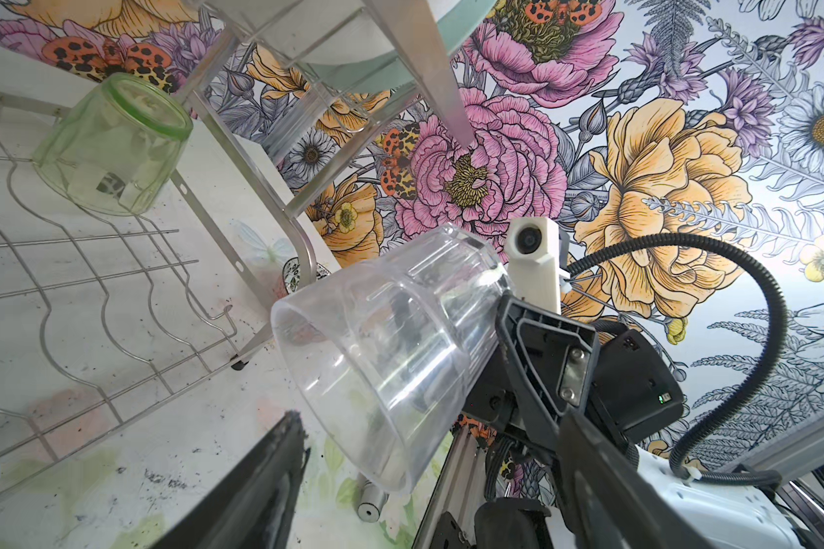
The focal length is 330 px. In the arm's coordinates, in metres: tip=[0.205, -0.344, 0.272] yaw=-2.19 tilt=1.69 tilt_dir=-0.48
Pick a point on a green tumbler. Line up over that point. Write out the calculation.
Green tumbler: at (112, 147)
Going straight down, the gripper lands: below the image
Error right in the image: about -0.218 m
Error up in the image: about 0.195 m
Image right, in the arm's axes = (cos(yaw), sin(yaw)) = (cos(-2.19), sin(-2.19)) = (-0.580, -0.814)
Image up, in the arm's axes = (-sin(yaw), cos(yaw)) = (0.814, -0.580)
Move = error right * image right + error up * image up = -0.218 * (-0.580, -0.814) + 0.195 * (0.814, -0.580) = (0.285, 0.064) m
New position = tip + move = (0.205, -0.344) + (0.285, 0.064) = (0.490, -0.280) m
Distance to move = sqrt(0.285^2 + 0.064^2) = 0.292 m
Already lined up (within 0.02 m)? 0.292 >= 0.02, so no
